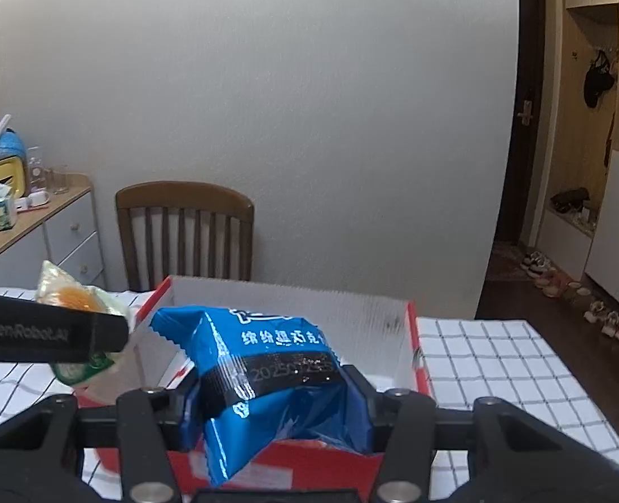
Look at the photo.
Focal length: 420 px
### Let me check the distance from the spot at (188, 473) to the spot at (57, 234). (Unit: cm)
Roughly 88.1 cm.

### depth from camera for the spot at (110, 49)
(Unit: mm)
Roughly 994 mm.

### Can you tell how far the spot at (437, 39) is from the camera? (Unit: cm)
Roughly 102.3 cm.

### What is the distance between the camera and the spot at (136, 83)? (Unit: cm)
Roughly 104.0 cm.

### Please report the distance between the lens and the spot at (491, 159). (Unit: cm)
Roughly 116.1 cm.

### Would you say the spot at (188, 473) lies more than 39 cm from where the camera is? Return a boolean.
False

